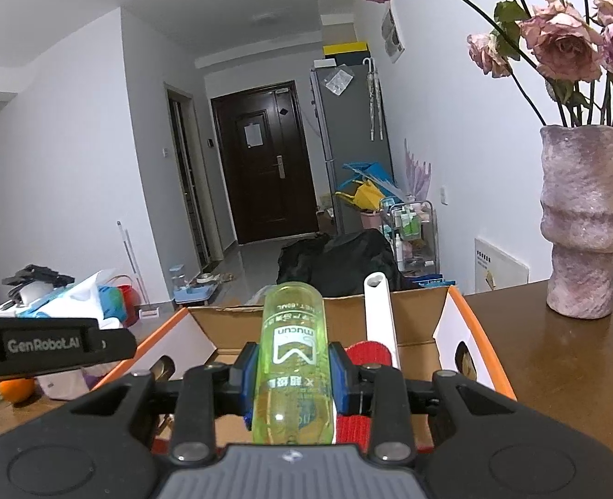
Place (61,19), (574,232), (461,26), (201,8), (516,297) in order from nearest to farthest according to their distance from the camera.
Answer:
(574,232) → (516,297) → (461,26) → (61,19) → (201,8)

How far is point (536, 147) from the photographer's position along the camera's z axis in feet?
2.531

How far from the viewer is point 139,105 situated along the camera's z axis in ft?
8.133

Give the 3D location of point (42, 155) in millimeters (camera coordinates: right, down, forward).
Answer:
(-2358, -889, 2337)

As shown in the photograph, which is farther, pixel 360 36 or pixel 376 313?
pixel 360 36

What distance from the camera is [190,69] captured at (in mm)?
3809

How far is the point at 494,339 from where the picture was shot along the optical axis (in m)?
0.352

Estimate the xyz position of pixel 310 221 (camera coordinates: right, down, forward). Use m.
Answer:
(0.057, -0.381, 4.702)

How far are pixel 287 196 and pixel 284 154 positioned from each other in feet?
1.882

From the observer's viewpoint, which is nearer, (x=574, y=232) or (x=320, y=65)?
(x=574, y=232)

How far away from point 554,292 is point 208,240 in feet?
12.437

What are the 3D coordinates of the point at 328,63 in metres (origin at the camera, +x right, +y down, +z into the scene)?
(0.196, -1.588, 2.632)

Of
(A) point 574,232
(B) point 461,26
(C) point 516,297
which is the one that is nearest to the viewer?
(A) point 574,232

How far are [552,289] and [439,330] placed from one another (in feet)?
0.628

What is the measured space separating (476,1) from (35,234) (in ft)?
11.756

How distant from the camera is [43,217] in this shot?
2.464 metres

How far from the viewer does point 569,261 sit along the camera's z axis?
34.0 centimetres

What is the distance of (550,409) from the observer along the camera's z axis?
0.223 m

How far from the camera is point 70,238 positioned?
2509 millimetres

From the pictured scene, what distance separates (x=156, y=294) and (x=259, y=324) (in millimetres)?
2545

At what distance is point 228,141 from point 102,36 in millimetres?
2443

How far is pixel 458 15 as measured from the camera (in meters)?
0.964

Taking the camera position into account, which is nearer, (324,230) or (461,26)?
(461,26)
